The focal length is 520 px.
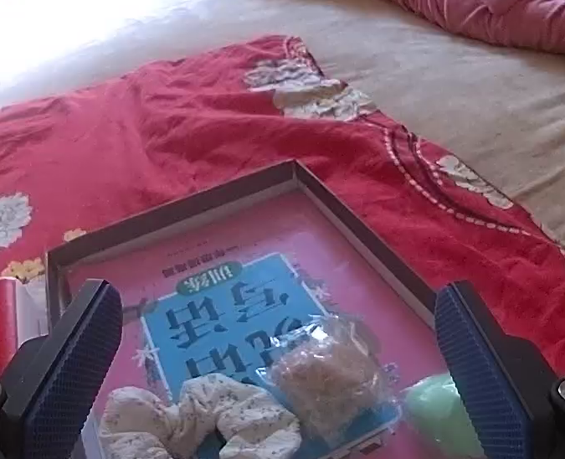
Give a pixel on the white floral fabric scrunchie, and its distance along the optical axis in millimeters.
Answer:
[202, 443], 262 millimeters

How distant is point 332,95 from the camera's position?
59.0 cm

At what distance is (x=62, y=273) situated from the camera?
383 millimetres

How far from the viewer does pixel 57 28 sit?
105.5cm

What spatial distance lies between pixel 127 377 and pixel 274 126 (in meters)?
0.284

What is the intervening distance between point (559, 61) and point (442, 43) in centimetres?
17.2

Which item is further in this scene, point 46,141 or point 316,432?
point 46,141

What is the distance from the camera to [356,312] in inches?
13.12

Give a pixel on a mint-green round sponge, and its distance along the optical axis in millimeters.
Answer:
[439,414], 227 millimeters

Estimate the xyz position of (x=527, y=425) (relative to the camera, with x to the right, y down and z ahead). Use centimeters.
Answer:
(3.8, 3.3, 7.2)

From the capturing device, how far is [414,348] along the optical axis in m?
0.303

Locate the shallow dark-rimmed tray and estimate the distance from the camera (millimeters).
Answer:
(361,230), 362 millimeters

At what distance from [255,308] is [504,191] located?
0.724 ft

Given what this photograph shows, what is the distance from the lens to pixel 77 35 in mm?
965

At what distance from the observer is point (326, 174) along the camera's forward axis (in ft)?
1.491

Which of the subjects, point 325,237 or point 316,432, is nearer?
point 316,432

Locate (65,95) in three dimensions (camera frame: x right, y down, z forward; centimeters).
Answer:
(-31.7, -18.7, 68.8)

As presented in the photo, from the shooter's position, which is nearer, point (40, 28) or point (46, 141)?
point (46, 141)

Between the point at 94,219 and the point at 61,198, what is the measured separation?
0.067m

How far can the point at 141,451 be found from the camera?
233mm
